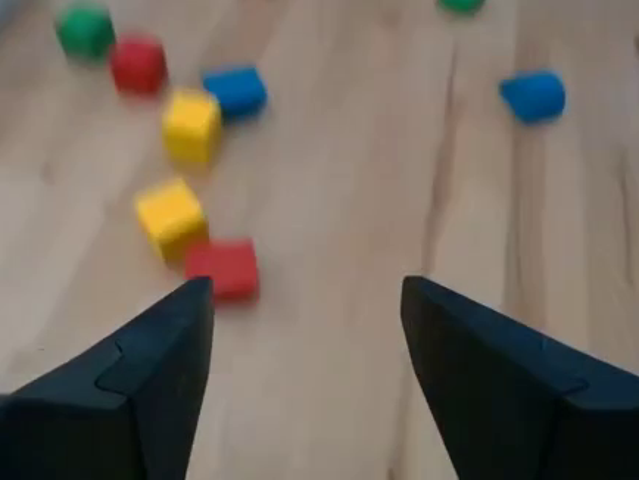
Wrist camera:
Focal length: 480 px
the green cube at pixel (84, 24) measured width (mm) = 40
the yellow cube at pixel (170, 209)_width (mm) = 32
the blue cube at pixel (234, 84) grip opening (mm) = 34
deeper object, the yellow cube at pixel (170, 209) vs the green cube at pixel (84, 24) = green cube
